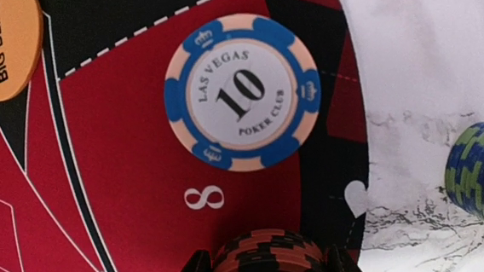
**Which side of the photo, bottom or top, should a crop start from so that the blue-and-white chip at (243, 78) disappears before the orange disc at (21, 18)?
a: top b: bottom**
b: bottom

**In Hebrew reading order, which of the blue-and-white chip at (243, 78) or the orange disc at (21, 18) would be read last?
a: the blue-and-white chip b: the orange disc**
b: the orange disc

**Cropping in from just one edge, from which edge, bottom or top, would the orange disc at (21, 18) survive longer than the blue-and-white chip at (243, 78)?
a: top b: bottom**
b: bottom

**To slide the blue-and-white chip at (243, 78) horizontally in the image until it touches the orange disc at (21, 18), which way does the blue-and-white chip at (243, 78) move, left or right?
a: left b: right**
a: left

